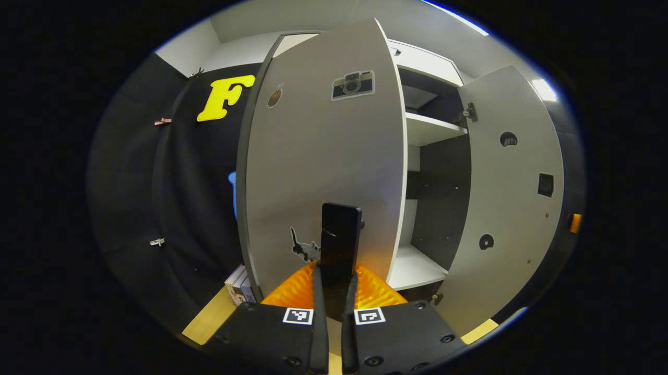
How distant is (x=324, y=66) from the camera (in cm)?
16.6

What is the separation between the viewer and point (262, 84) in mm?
242

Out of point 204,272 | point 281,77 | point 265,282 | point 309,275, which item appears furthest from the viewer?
point 204,272

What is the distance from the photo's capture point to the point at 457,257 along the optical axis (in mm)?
305

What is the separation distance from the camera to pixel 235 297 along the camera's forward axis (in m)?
0.37

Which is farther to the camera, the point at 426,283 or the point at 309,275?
the point at 426,283

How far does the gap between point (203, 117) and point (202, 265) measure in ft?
2.86

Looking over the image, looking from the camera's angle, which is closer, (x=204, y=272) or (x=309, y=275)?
(x=309, y=275)

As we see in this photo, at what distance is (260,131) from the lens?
0.24 metres

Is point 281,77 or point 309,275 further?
point 281,77

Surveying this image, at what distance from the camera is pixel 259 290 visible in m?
0.28

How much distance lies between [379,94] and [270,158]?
17.1 cm

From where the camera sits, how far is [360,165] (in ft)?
0.50

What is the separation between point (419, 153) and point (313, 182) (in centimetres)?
55.7

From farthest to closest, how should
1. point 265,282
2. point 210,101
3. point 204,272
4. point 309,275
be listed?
point 204,272
point 210,101
point 265,282
point 309,275

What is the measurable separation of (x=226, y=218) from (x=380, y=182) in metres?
0.72

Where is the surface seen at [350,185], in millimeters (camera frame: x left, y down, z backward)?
(-17, -5, -157)

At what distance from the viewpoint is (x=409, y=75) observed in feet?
0.98

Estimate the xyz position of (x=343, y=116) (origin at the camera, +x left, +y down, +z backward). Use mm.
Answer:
(-11, -88, -159)

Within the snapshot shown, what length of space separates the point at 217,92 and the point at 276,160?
0.80m

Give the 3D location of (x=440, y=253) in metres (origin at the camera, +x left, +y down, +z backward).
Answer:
(-0.333, 0.222, -0.406)

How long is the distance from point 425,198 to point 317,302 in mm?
580

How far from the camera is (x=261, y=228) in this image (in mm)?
240
